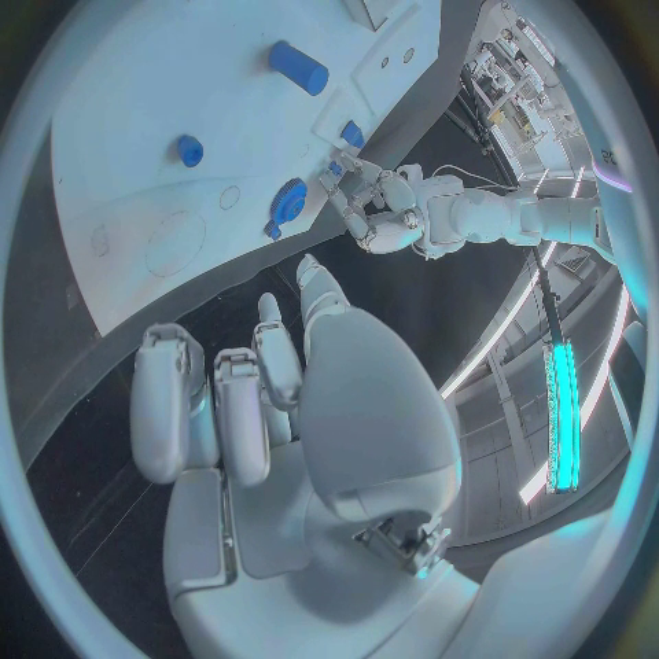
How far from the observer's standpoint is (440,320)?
881 mm

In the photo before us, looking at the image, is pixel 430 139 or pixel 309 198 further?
pixel 430 139

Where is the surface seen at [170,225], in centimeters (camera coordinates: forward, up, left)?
(11.7, 7.0, 12.8)

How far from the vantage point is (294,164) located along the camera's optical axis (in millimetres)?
191

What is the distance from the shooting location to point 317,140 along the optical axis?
0.184 metres

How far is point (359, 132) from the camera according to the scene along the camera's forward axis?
18.8 centimetres

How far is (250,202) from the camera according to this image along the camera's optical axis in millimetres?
186

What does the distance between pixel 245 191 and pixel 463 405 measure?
333.3 cm

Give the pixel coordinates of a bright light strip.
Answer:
(563,413)

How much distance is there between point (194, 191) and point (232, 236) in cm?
9.2

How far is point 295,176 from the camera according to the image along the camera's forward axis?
213 mm

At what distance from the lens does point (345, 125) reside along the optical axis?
18.3cm

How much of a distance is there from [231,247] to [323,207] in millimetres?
237

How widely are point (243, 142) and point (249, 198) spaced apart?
6.6 cm

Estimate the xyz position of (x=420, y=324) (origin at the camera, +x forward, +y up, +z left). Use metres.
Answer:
(0.923, 0.020, -0.526)

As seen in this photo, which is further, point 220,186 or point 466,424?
point 466,424

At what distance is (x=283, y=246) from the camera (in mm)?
371

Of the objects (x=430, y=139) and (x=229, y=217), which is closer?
(x=229, y=217)
